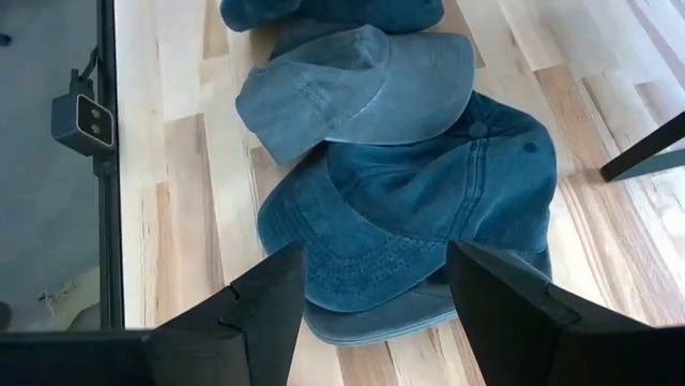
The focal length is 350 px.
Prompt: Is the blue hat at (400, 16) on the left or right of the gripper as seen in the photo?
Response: right

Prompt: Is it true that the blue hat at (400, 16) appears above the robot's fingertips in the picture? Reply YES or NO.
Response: YES.

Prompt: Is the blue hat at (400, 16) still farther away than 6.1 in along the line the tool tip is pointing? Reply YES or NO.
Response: YES.

